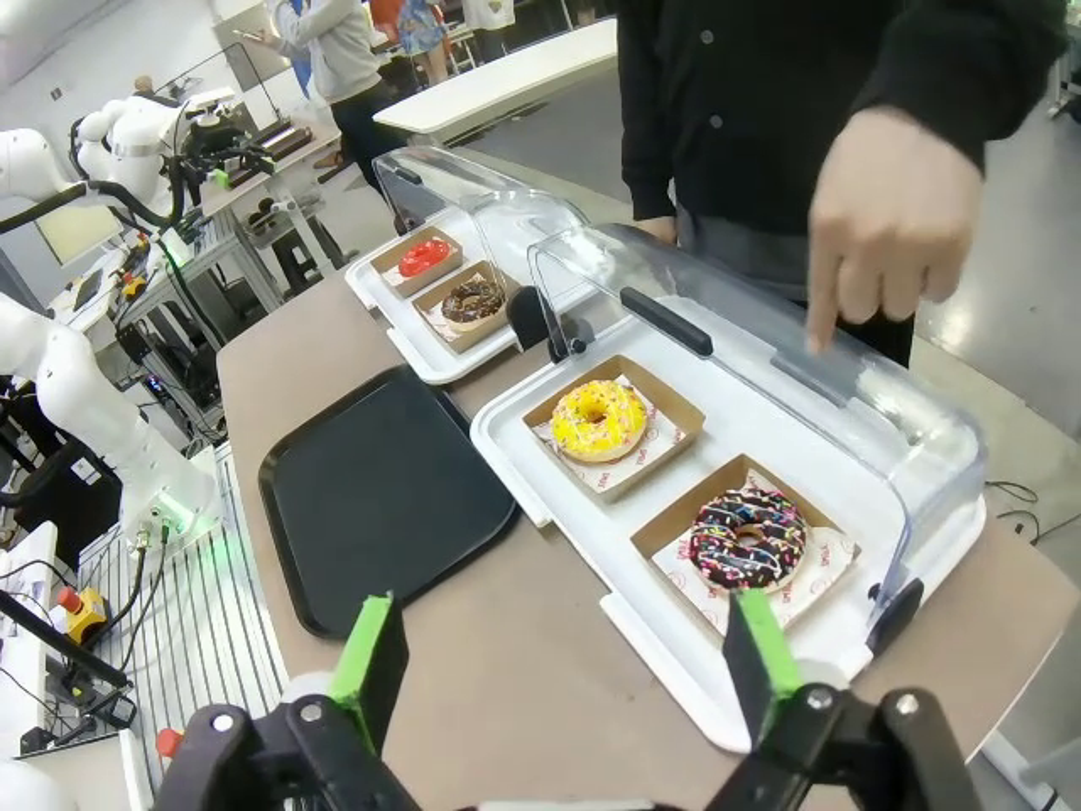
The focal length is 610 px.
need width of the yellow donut 9.3 cm.
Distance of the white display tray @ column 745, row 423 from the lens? 57.0 cm.
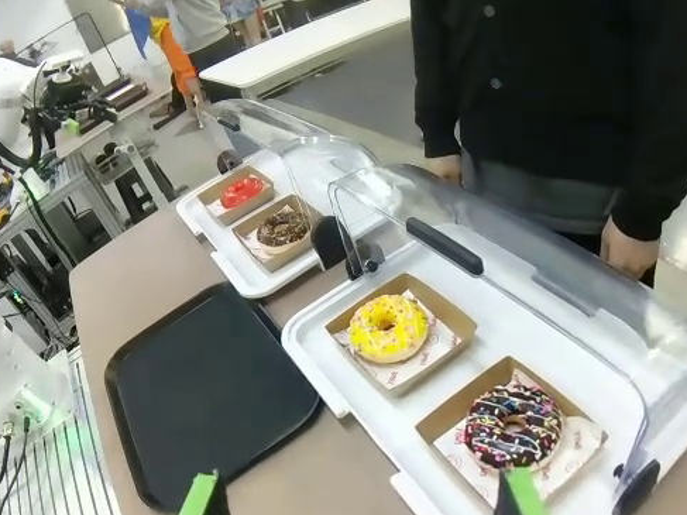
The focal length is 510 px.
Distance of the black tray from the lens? 65.5 cm.
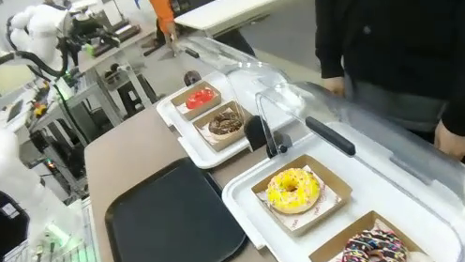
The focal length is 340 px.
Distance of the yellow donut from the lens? 60.3 cm.
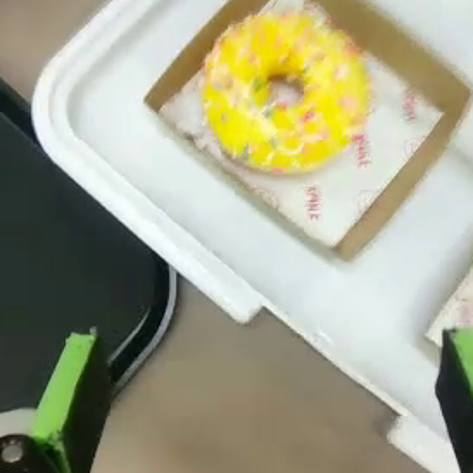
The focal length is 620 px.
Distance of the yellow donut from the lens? 32.9 cm.
